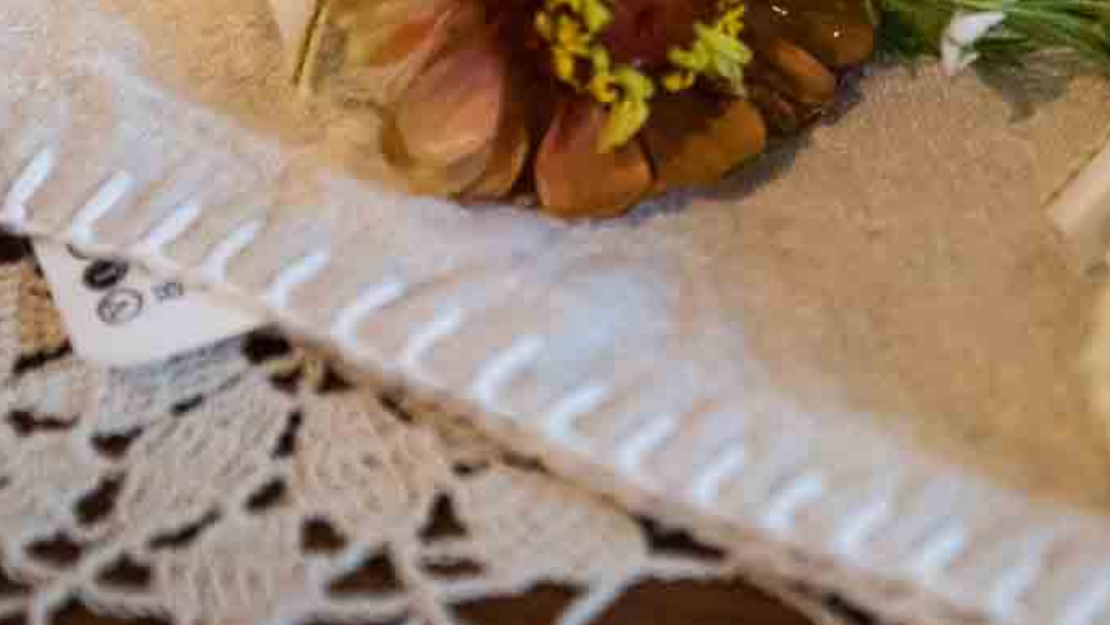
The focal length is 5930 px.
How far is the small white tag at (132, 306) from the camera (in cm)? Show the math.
Endpoints: (37, 267), (260, 323)
Actual span ≈ 2.1 cm
Apparent span = √((260 - 37)² + (323 - 267)²) = 230 px
Depth = focal length · actual span / apparent span = 5930 · 2.1 / 230 = 54.1 cm
